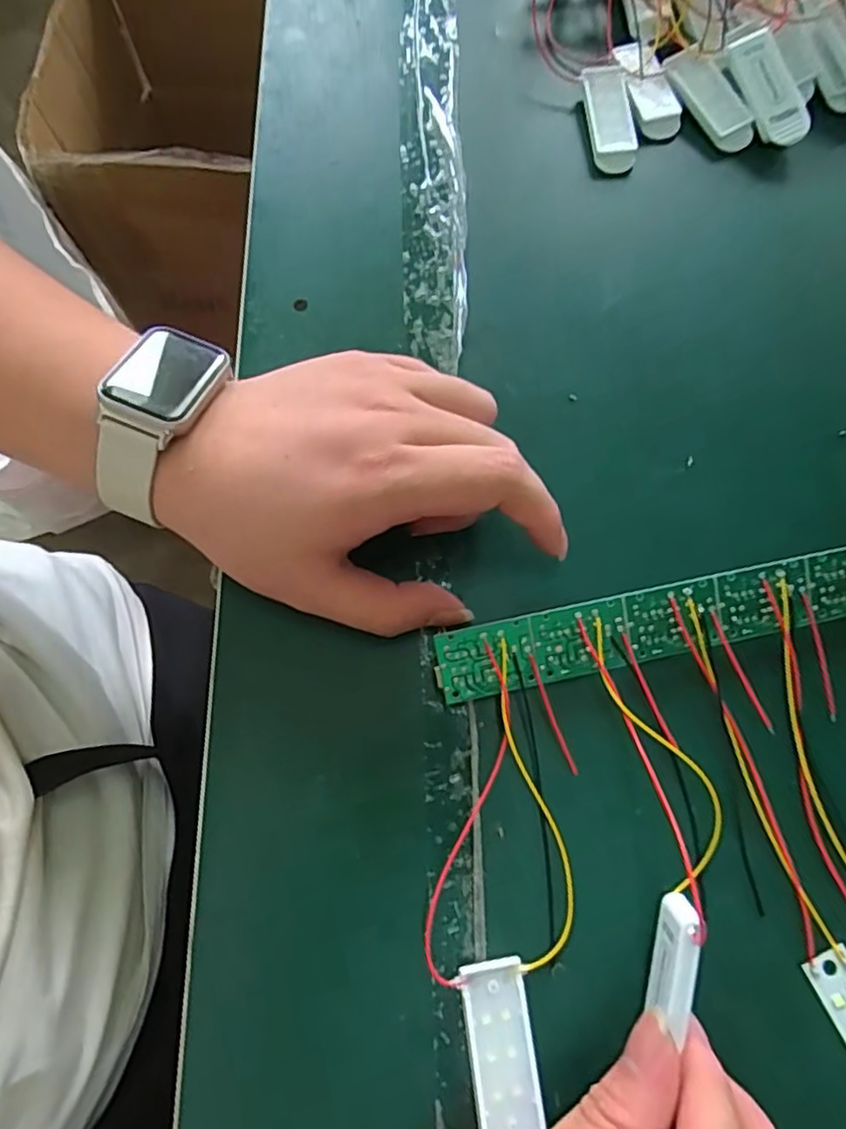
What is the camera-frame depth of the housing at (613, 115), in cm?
31.8
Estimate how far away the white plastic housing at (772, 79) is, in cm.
30.8
